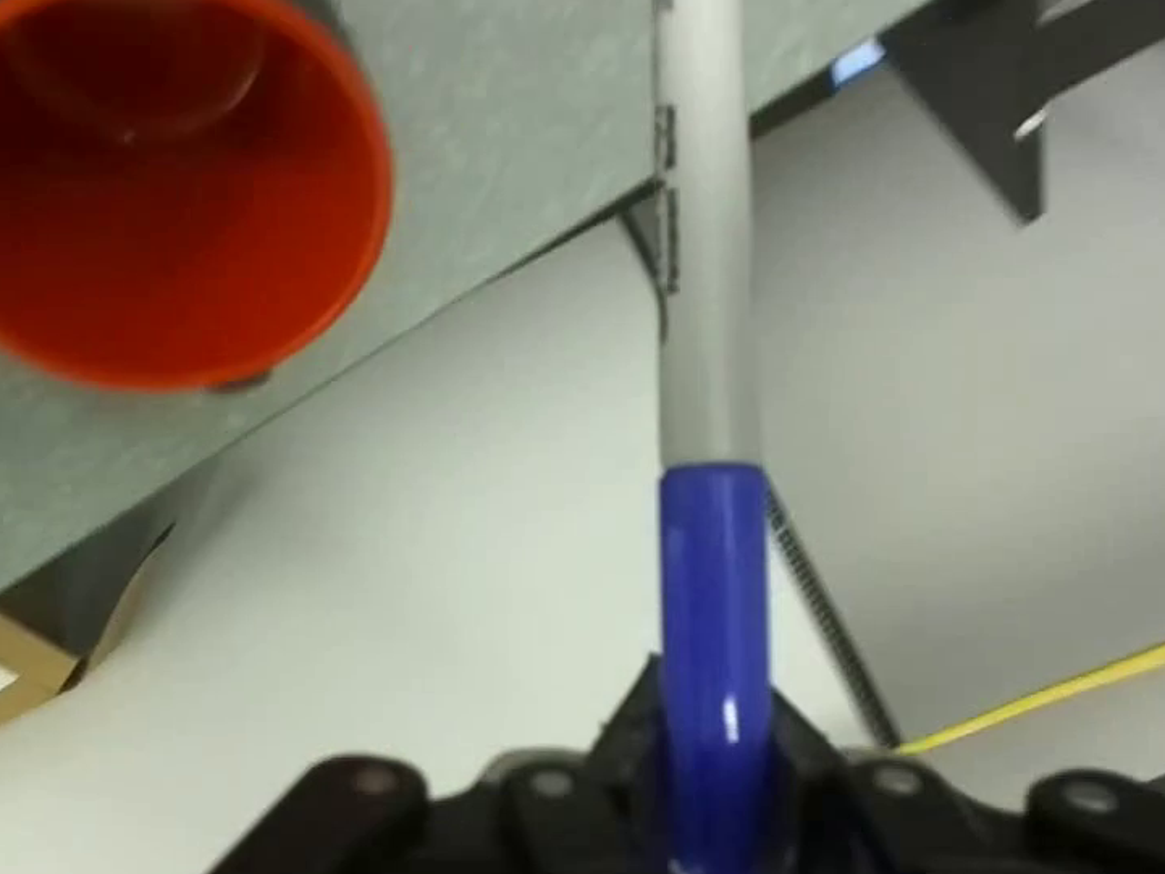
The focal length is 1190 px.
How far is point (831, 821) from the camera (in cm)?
12.2
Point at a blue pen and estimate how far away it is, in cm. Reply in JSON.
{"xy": [714, 488], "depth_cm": 15.0}
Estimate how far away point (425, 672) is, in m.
0.685
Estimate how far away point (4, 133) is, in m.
0.258
